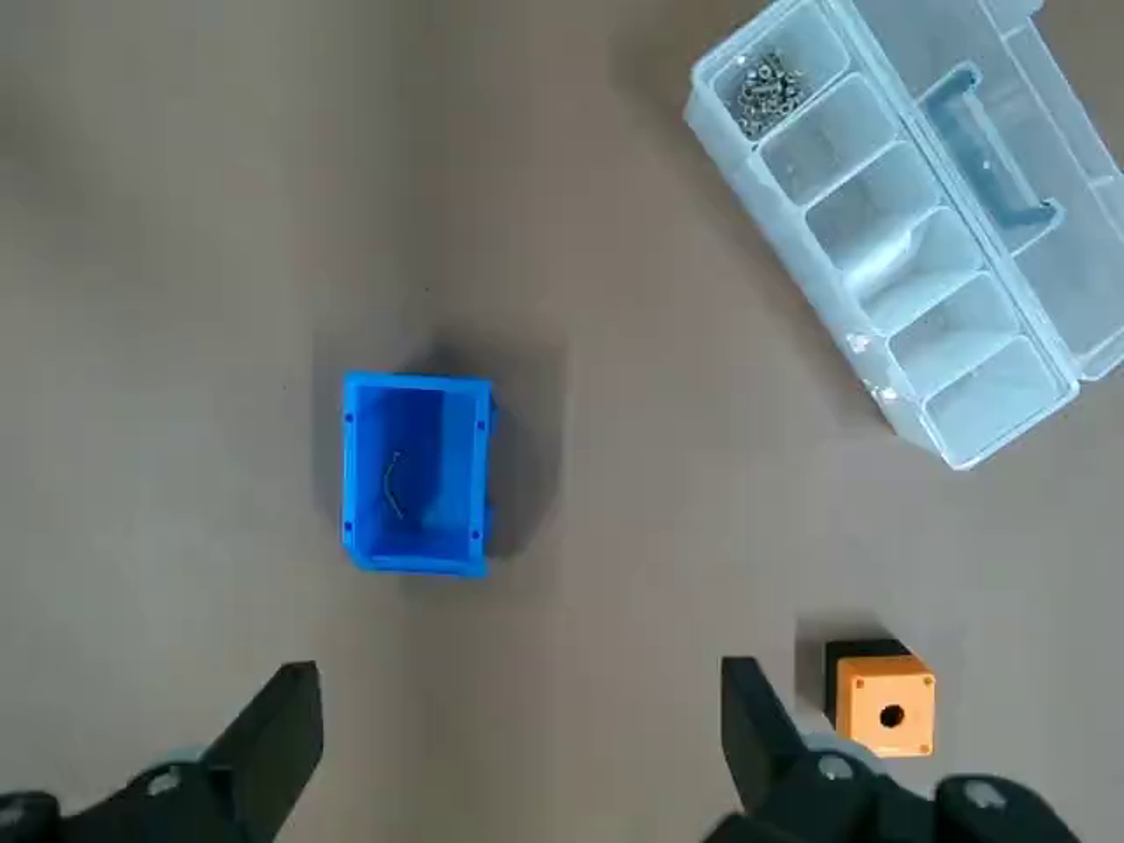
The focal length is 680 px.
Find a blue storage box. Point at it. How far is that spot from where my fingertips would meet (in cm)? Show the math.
Where the fingertips would meet: at (527, 662), depth ≈ 15.6 cm
Blue storage box: at (415, 517), depth ≈ 61.8 cm
Forward = object depth - fingertip depth = 61.8 - 15.6 = 46.2 cm
Right of the fingertips ≈ -12.7 cm
Down from the fingertips ≈ 3.0 cm
Distance = √(forward² + right² + down²) = √(46.2² + (-12.7)² + 3.0²) = 48.0 cm
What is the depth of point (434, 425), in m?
0.605
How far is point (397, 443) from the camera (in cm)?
60.8
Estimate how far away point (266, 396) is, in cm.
60.5
